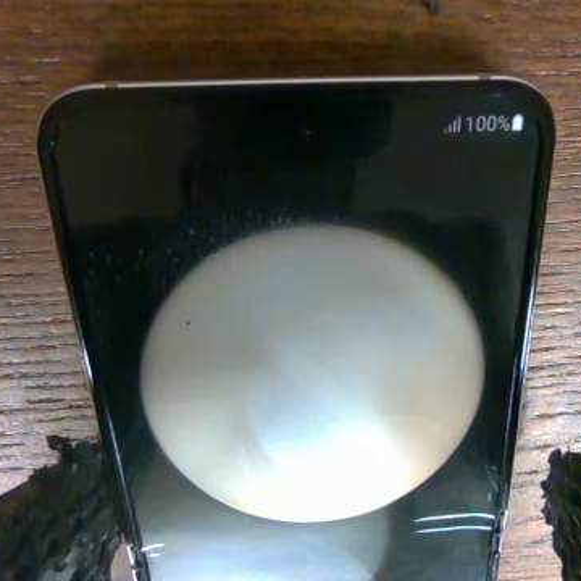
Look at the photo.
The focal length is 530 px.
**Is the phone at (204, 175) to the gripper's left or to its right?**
left

